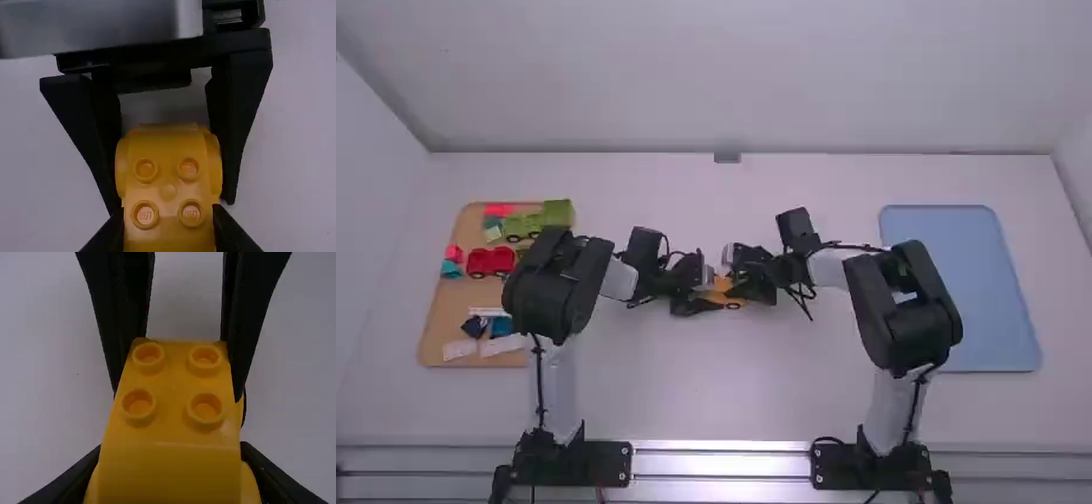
<question>Let me check the distance from the yellow block at 168,250 to the spot at pixel 159,165. Give it in centimetres. Reply in plain English.</question>
<answer>Somewhere around 3.0 cm.</answer>
<question>What's the additional depth of the spot at pixel 294,21 compared with the spot at pixel 159,165 (centimetres)? Reply in plain English.</question>
<answer>11.3 cm, approximately.</answer>
<question>Give the depth of the yellow block at 168,250 relative to the camera. Give it in centimetres. Reply in plain English.</question>
<answer>That's 7.8 cm.</answer>
<question>Does the spot at pixel 148,67 sit beyond the 8 cm mark from the camera? Yes or no?</question>
<answer>yes</answer>
<question>What's the camera depth reading for the spot at pixel 221,250 (centimetres)? Reply in plain English.</question>
<answer>About 7.4 cm.</answer>
